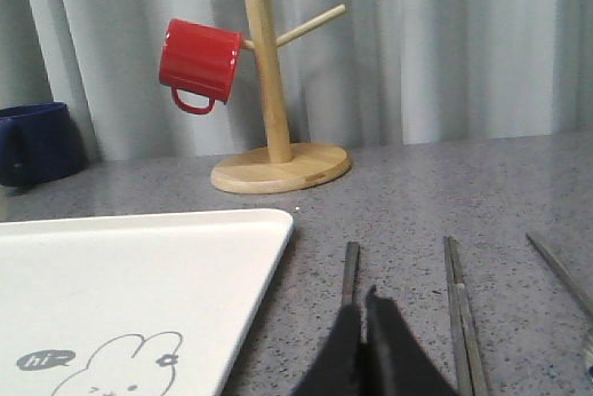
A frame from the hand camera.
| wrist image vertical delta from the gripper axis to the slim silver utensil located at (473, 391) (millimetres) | down: 107 |
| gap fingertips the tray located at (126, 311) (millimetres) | 280 |
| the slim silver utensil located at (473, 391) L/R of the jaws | right |
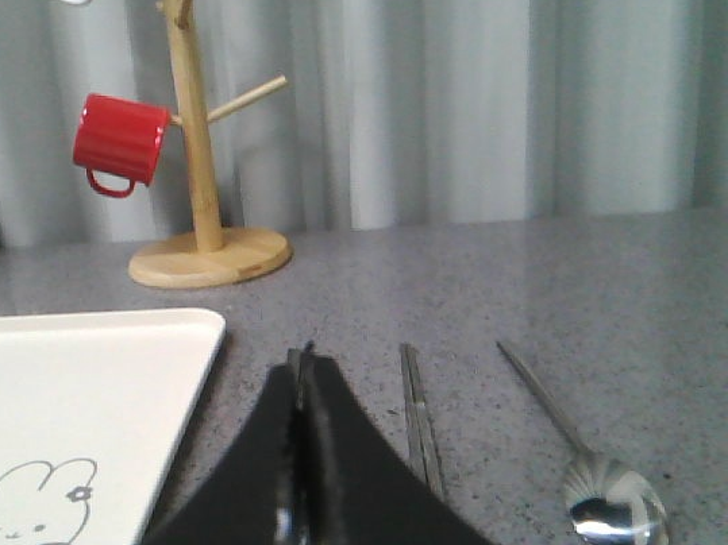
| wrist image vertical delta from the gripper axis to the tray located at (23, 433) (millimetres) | down: 159 |
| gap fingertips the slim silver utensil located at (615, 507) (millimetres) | 211 |
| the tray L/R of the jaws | left |
